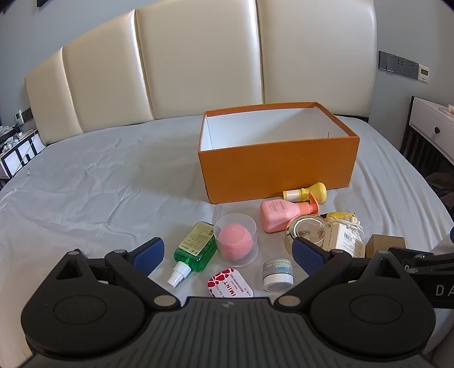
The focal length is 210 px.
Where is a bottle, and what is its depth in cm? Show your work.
Position in the image: (196, 249)
Edges: (178, 245), (206, 265)
Apparent size = √((206 - 178)² + (265 - 245)²) = 34 px
True size ≈ 5.1 cm
Depth = focal length × true size / apparent size = 210 × 5.1 / 34 = 31.5 cm
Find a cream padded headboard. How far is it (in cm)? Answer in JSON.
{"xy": [167, 58], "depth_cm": 66.2}
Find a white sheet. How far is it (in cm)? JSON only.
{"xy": [100, 192], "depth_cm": 48.6}
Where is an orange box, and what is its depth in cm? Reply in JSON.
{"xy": [257, 151], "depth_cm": 33.9}
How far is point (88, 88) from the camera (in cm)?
73.9
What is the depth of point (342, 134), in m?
0.39
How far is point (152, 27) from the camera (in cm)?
57.6
